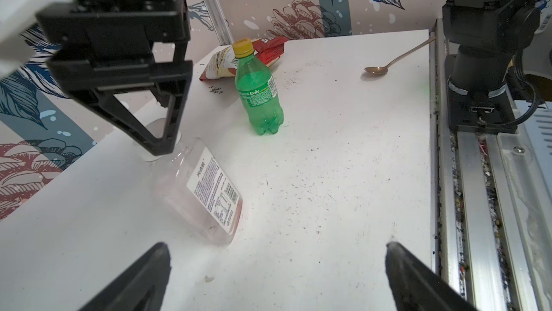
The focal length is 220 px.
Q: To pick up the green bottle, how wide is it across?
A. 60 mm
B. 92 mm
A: A
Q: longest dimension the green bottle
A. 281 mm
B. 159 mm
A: B
